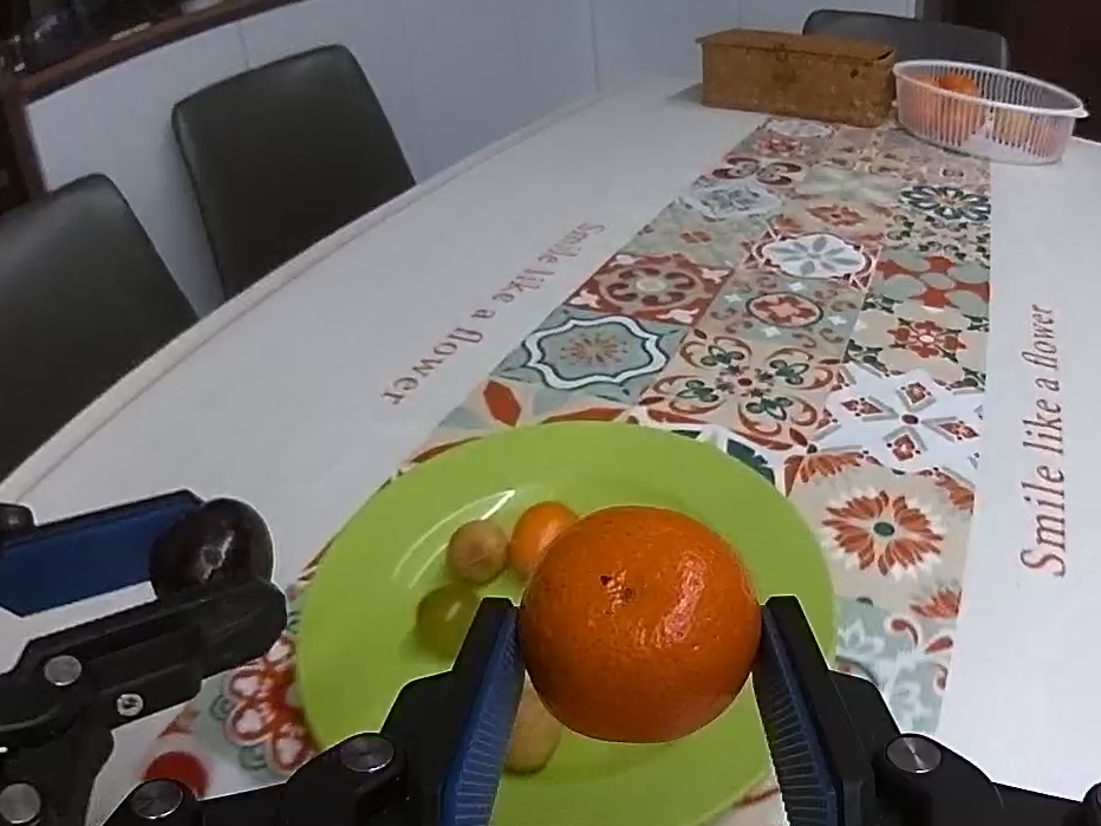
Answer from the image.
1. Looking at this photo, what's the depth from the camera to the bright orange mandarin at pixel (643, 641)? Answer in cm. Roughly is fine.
10
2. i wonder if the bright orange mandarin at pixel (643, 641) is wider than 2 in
no
